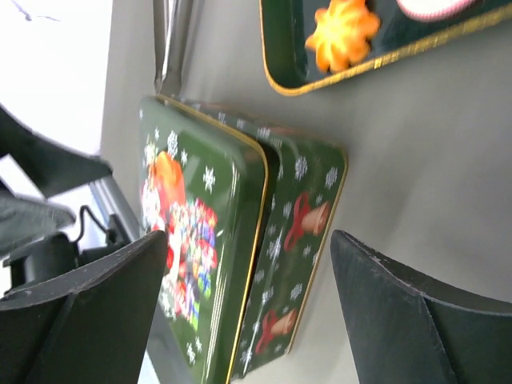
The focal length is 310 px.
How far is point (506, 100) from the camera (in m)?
0.13
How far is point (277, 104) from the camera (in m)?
0.23
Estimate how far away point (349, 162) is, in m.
0.19
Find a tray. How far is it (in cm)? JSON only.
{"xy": [289, 23], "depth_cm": 21.0}
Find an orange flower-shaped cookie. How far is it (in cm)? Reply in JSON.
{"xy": [346, 26], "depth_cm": 16.9}
